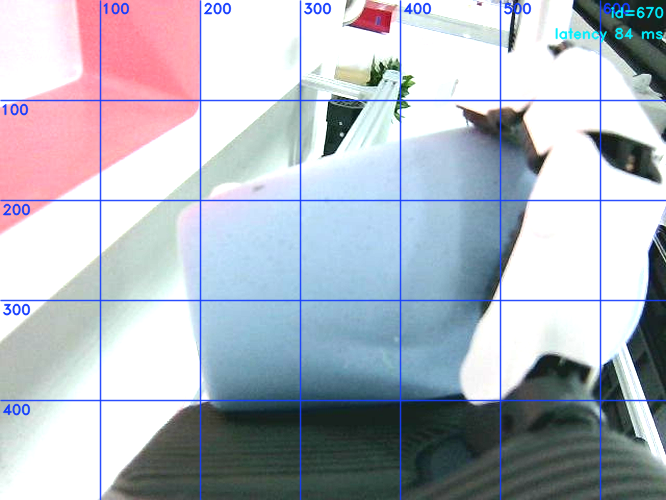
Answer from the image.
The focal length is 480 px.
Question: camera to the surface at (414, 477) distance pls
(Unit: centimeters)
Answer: 7.5 cm

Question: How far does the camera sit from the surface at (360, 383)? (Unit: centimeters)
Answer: 10.4 cm

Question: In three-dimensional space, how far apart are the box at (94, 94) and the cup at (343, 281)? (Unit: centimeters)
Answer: 35.7 cm

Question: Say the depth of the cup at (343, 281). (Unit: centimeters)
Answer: 10.4 cm

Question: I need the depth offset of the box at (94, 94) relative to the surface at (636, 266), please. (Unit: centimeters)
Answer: 29.9 cm

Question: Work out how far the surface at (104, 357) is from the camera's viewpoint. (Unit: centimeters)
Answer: 55.5 cm

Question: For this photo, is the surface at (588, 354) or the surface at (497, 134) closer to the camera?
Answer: the surface at (588, 354)

